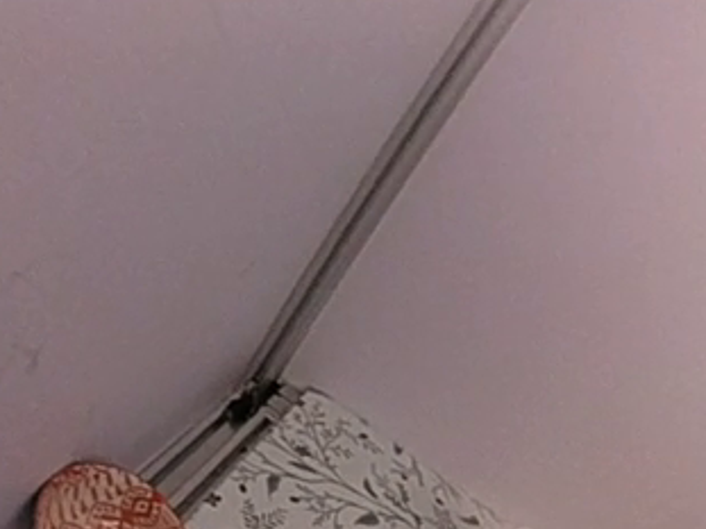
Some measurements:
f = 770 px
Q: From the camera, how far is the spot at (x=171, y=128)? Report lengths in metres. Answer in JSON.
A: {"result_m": 0.328}
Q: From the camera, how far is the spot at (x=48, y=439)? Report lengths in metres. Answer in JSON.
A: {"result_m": 0.416}
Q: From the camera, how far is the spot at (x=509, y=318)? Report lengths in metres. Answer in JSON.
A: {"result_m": 0.739}
